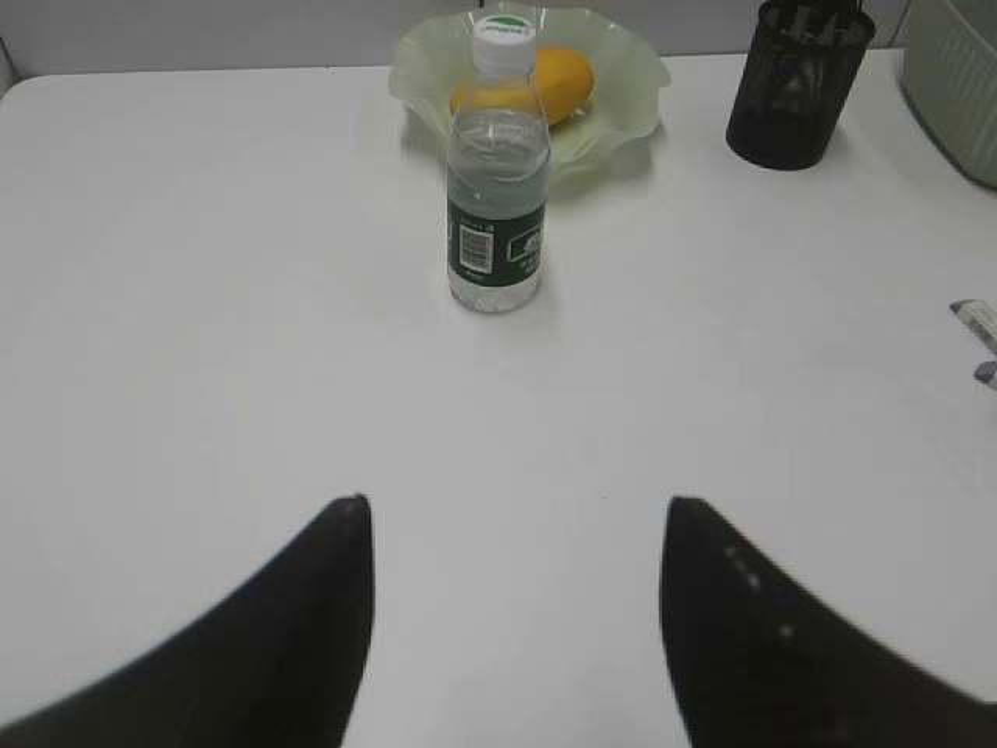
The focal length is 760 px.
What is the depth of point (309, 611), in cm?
8.8
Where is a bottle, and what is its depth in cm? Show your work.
Pixel: (500, 139)
Opposite edges: (447, 163), (549, 163)
Apparent size = 549 − 447 = 102 px
Real size ≈ 5.3 cm
Depth = focal length × real size / apparent size = 760 × 5.3 / 102 = 39.5 cm
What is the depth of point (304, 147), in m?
0.59
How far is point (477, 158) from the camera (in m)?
0.39
